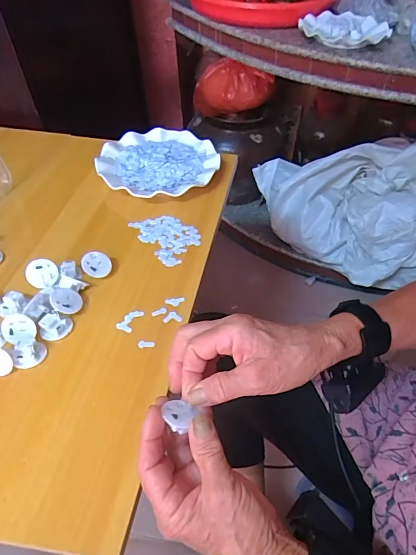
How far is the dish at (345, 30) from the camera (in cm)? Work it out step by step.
Opposite edges: (298, 28), (392, 30)
Real span ≈ 19.8 cm
Span in pixels = √((392 − 298)² + (30 − 28)²) = 94 px
Focal length ≈ 400 px
Depth = focal length × real span ÷ span in pixels = 400 × 19.8 ÷ 94 = 84.3 cm
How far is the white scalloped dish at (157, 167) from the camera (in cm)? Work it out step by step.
Opposite edges: (94, 165), (221, 161)
Real span ≈ 20.2 cm
Span in pixels = √((221 − 94)² + (165 − 161)²) = 127 px
Depth = focal length × real span ÷ span in pixels = 400 × 20.2 ÷ 127 = 63.6 cm
